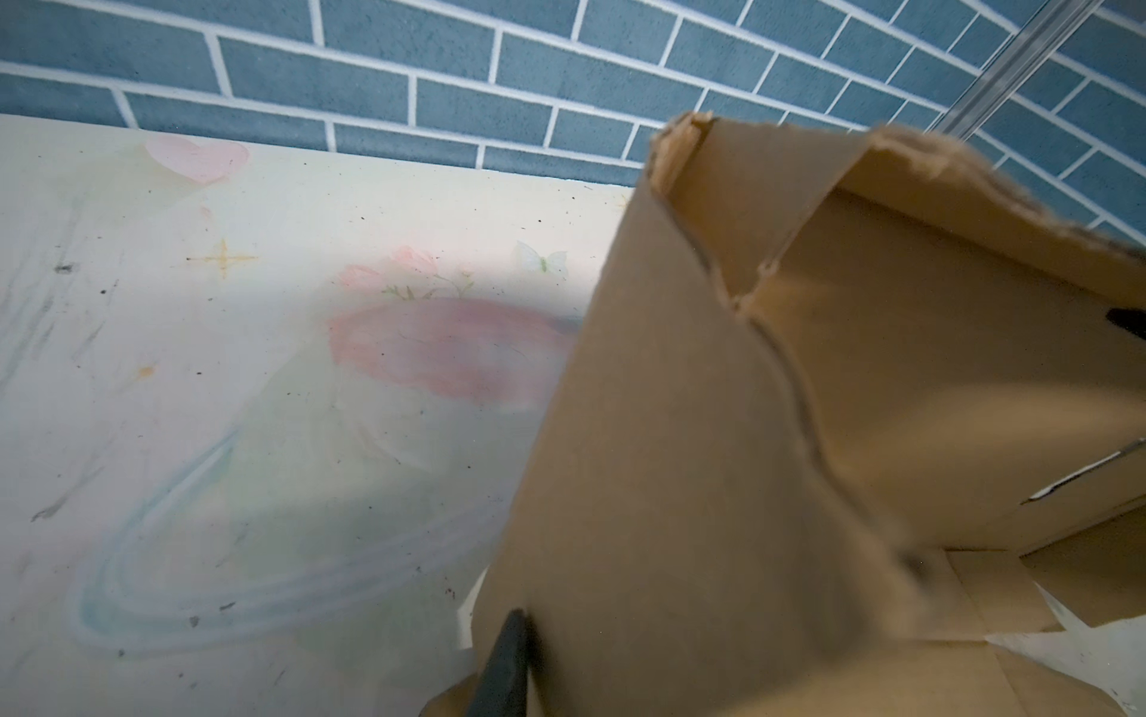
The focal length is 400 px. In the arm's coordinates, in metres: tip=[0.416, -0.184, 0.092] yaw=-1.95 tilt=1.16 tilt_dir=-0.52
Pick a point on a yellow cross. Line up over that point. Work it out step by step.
Yellow cross: at (224, 257)
Spot straight below the gripper: (553, 625)
Offset right in the image ≈ -0.168 m
Offset up in the image ≈ 0.182 m
Image right, in the arm's axes = (cos(yaw), sin(yaw)) = (cos(-1.95), sin(-1.95)) = (-0.370, -0.929)
Image up, in the arm's axes = (-sin(yaw), cos(yaw)) = (0.929, -0.370)
Move = offset right × image right + offset up × image up = -0.168 × (-0.370, -0.929) + 0.182 × (0.929, -0.370) = (0.231, 0.089) m
Target = tip + move = (0.416, -0.184) + (0.231, 0.089) = (0.647, -0.095) m
Length of the move = √(0.231² + 0.089²) = 0.248 m
Lined up before the move (within 0.02 m)? 0.248 ≥ 0.02, so no
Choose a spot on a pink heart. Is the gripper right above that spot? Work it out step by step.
Pink heart: at (205, 162)
Spot straight below the gripper: (553, 625)
Offset right in the image ≈ -0.213 m
Offset up in the image ≈ 0.259 m
Image right, in the arm's axes = (cos(yaw), sin(yaw)) = (cos(-1.95), sin(-1.95)) = (-0.370, -0.929)
Image up, in the arm's axes = (-sin(yaw), cos(yaw)) = (0.929, -0.370)
Move = offset right × image right + offset up × image up = -0.213 × (-0.370, -0.929) + 0.259 × (0.929, -0.370) = (0.319, 0.102) m
Target = tip + move = (0.416, -0.184) + (0.319, 0.102) = (0.735, -0.082) m
Length of the move = √(0.319² + 0.102²) = 0.335 m
Lined up (within 0.02 m)? 0.335 ≥ 0.02, so no
